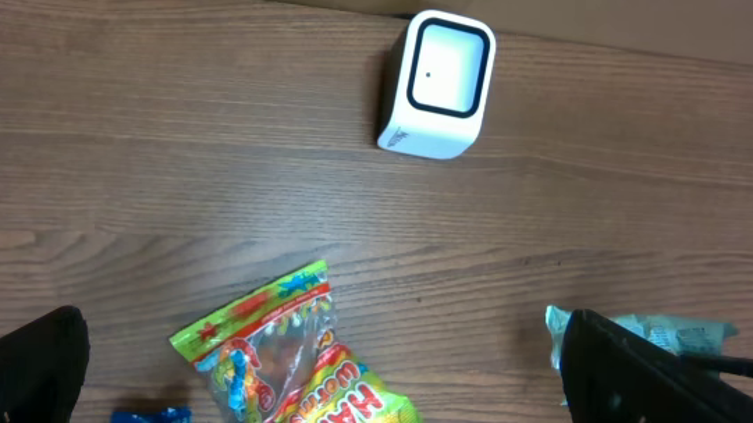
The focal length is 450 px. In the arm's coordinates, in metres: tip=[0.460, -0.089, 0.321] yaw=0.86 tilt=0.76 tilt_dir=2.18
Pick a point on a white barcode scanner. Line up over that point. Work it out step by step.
White barcode scanner: at (434, 86)
Spot straight below the gripper: (233, 307)
Error right in the picture ≈ 0.169 m
Error up in the picture ≈ 0.197 m
Picture right, in the arm's axes = (cos(yaw), sin(yaw)) = (cos(0.86), sin(0.86)) = (0.652, 0.758)
Picture up, in the arm's axes = (-sin(yaw), cos(yaw)) = (-0.758, 0.652)
Move = error right * picture right + error up * picture up = 0.169 * (0.652, 0.758) + 0.197 * (-0.758, 0.652) = (-0.039, 0.257) m
New position = tip + move = (0.460, -0.089) + (-0.039, 0.257) = (0.421, 0.168) m
Distance to move = sqrt((-0.039)^2 + 0.257^2) = 0.260 m
Lined up before the move (within 0.02 m)? 0.260 >= 0.02, so no
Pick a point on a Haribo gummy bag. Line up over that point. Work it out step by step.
Haribo gummy bag: at (276, 366)
Spot straight below the gripper: (233, 307)
Error right in the picture ≈ 0.036 m
Error up in the picture ≈ -0.046 m
Picture right, in the arm's axes = (cos(yaw), sin(yaw)) = (cos(0.86), sin(0.86)) = (0.652, 0.758)
Picture up, in the arm's axes = (-sin(yaw), cos(yaw)) = (-0.758, 0.652)
Move = error right * picture right + error up * picture up = 0.036 * (0.652, 0.758) + (-0.046) * (-0.758, 0.652) = (0.058, -0.003) m
New position = tip + move = (0.460, -0.089) + (0.058, -0.003) = (0.518, -0.092) m
Distance to move = sqrt(0.058^2 + (-0.003)^2) = 0.058 m
Lined up before the move (within 0.02 m)? 0.058 >= 0.02, so no
